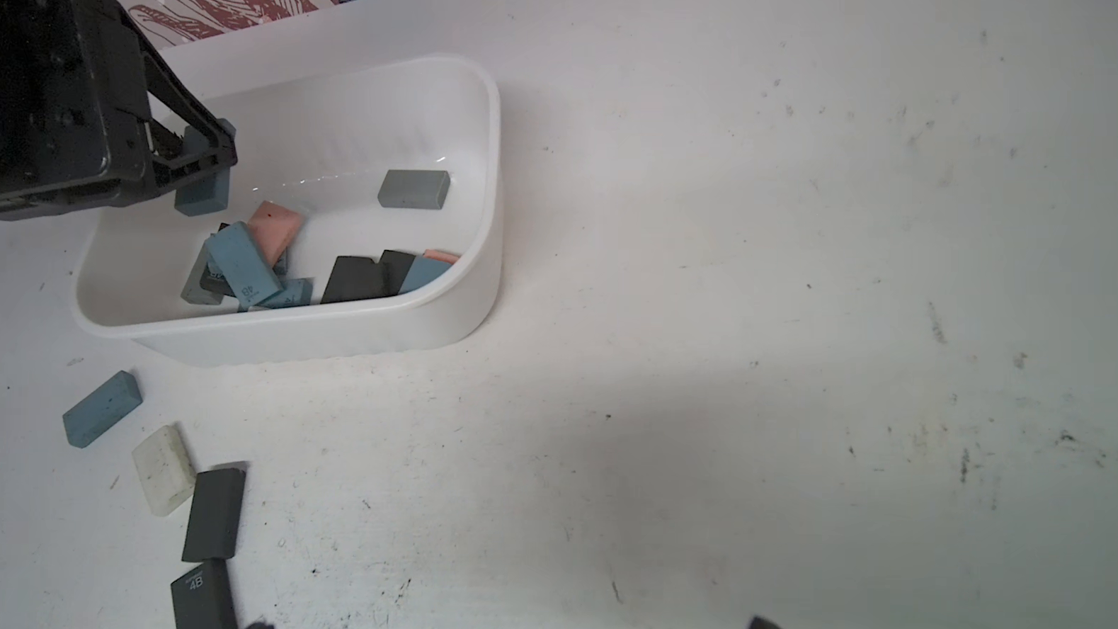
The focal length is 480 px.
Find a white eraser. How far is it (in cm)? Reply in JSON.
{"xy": [162, 457], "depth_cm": 27.8}
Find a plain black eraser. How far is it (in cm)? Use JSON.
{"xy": [219, 487], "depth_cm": 26.2}
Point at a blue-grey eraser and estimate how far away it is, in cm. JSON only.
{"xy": [115, 399], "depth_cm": 30.4}
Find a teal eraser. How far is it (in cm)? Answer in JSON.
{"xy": [422, 268], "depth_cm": 28.0}
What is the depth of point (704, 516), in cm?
21.7
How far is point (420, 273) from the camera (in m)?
0.279
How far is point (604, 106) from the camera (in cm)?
33.0
